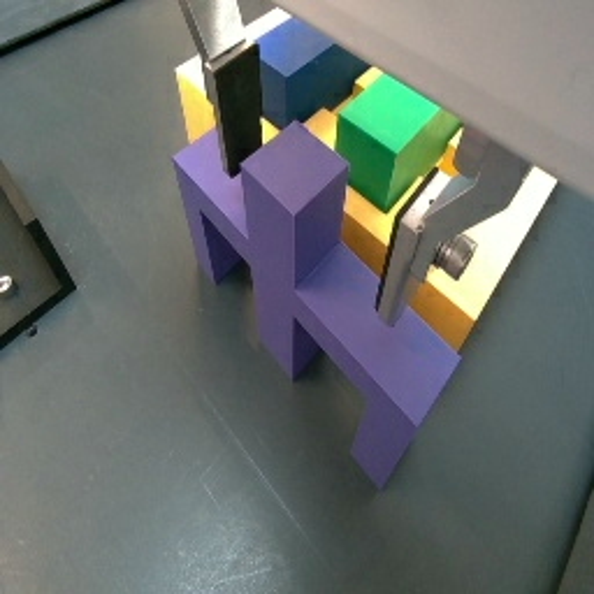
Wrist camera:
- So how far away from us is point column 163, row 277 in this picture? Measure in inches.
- Roughly 9.5 in from the viewpoint.
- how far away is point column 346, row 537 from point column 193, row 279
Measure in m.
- About 0.149 m apart.
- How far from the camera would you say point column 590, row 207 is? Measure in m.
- It's about 0.273 m away.
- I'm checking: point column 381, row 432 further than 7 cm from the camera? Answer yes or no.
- Yes.
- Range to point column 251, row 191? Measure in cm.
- Point column 251, row 191 sits about 14.2 cm away.
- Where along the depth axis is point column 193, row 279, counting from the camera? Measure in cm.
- 24.1 cm or so.
